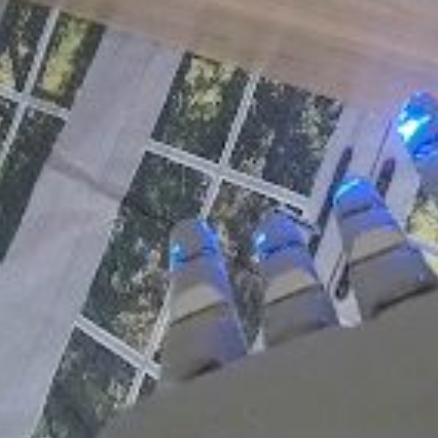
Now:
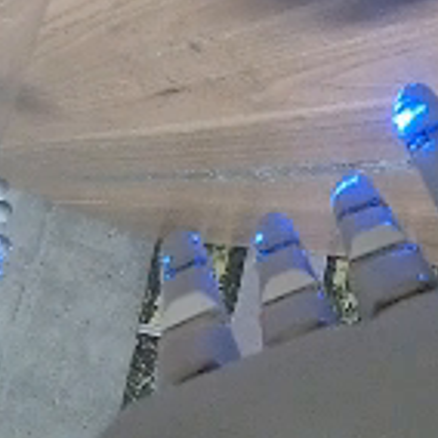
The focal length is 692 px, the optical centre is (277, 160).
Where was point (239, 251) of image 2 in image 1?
[96, 27]
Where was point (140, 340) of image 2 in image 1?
out of view
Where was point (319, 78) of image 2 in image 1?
out of view
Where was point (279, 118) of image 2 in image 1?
out of view
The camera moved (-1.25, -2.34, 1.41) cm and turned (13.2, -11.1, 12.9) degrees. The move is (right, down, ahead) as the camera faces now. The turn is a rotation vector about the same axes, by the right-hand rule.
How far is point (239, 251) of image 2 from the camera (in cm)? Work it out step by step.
In image 1: (96, 27)
Lens distortion: small, but non-square pixels can throw off triangulation
Estimated depth: about 93.1 cm
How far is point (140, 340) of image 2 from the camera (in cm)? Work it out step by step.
In image 1: out of view, so can't triangulate
Estimated depth: about 104.0 cm
